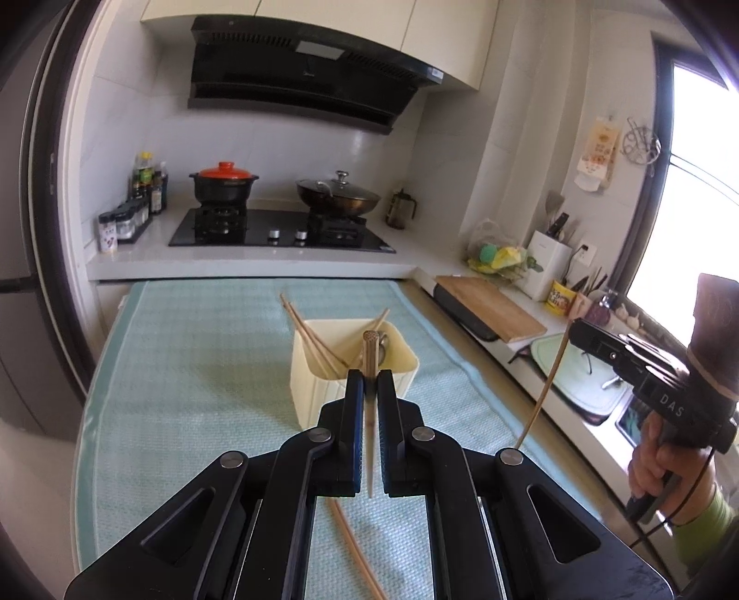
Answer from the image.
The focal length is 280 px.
Query: Checking: how far is pixel <427, 227> from my camera right now?
Result: 120.8 cm.
Query: Checking: how far is the teal mat seen at <185, 393> from my camera right now?
Result: 37.2 cm.
Query: Checking: how far is pixel <456, 264> from my camera right now?
Result: 104.3 cm.
Query: Checking: how far is pixel <361, 544> from my camera right now?
Result: 25.1 cm.
Query: Checking: how far is pixel <553, 253> from my camera right now?
Result: 86.2 cm.
Query: Checking: how far is pixel <585, 433> from my camera right now?
Result: 40.2 cm.
Query: Between the teal mat seen at <185, 393> and pixel <247, 117>, how far is it?
Result: 106.3 cm.
